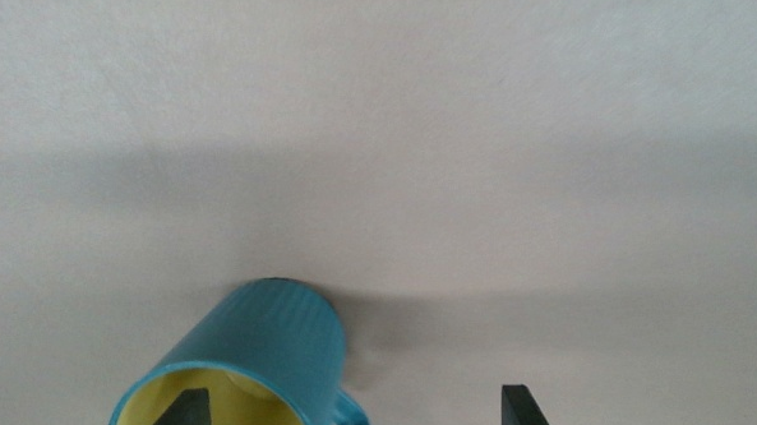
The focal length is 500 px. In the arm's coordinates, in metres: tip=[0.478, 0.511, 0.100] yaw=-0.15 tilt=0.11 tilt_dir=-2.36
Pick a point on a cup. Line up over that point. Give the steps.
Cup: at (266, 352)
Spot straight below the gripper: (380, 289)
Offset right in the picture ≈ -0.039 m
Offset up in the picture ≈ 0.000 m
Picture right, in the arm's axes = (cos(yaw), sin(yaw)) = (cos(-0.15), sin(-0.15)) = (0.989, -0.149)
Picture up, in the arm's axes = (-sin(yaw), cos(yaw)) = (0.149, 0.989)
Move = offset right * picture right + offset up * picture up = -0.039 * (0.989, -0.149) + 0.000 * (0.149, 0.989) = (-0.039, 0.006) m
Target = tip + move = (0.478, 0.511) + (-0.039, 0.006) = (0.439, 0.517) m
Distance to move = sqrt((-0.039)^2 + 0.006^2) = 0.039 m
Lined up before moving (within 0.02 m)? 0.039 >= 0.02, so no
